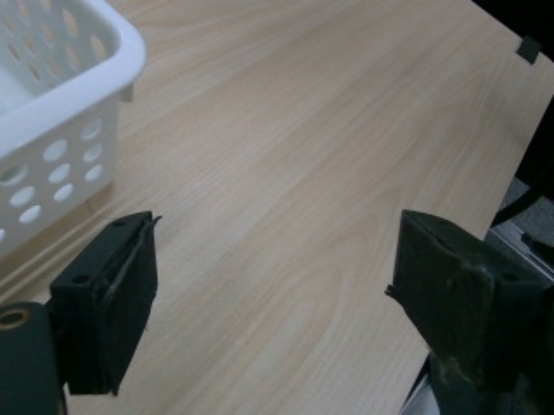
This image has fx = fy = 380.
farther from camera (the point at x=402, y=166 vs the point at x=357, y=220): The point at x=402, y=166.
nearest to cam (the point at x=30, y=57|the point at x=423, y=61): The point at x=30, y=57.
point-to-point distance the point at x=30, y=57–the point at x=357, y=220: 18.6 cm.
true distance the point at x=270, y=206 to the point at x=127, y=121: 9.1 cm.
the point at x=127, y=121 distance to camera: 19.8 cm.
